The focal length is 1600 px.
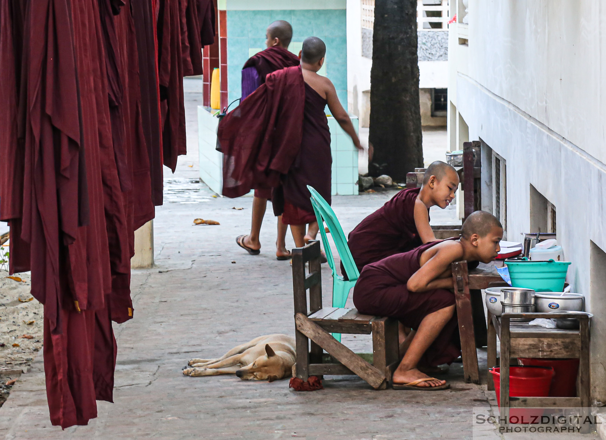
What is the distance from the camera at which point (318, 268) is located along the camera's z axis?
32.3ft

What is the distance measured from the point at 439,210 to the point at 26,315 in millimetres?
9723

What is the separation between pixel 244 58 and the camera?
24.0 meters

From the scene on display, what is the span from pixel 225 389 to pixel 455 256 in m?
1.52

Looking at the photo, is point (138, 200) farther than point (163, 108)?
No

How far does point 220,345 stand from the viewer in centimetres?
1067

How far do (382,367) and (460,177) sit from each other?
5.38 metres

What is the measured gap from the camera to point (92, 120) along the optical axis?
5.80 metres

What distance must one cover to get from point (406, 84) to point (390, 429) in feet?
55.7

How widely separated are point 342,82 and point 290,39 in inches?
326

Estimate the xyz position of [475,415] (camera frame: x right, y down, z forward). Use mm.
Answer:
(844, 958, 7852)

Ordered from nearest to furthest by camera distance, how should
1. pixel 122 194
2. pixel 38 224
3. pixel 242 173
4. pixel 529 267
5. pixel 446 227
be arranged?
pixel 38 224 < pixel 122 194 < pixel 529 267 < pixel 446 227 < pixel 242 173

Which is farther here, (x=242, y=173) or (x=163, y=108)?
(x=242, y=173)

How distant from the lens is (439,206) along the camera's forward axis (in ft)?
31.2

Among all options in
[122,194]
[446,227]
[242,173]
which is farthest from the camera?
[242,173]

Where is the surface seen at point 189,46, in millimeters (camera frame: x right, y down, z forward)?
(-685, -1048, 9687)

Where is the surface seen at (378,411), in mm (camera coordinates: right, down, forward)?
(380, 963, 8078)

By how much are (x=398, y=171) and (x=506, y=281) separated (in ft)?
53.6

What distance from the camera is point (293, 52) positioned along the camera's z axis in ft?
77.3

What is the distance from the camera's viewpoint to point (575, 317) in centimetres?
744

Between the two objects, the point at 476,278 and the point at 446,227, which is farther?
the point at 446,227

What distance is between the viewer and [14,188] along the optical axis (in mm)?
5293

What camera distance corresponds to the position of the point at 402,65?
24172 mm
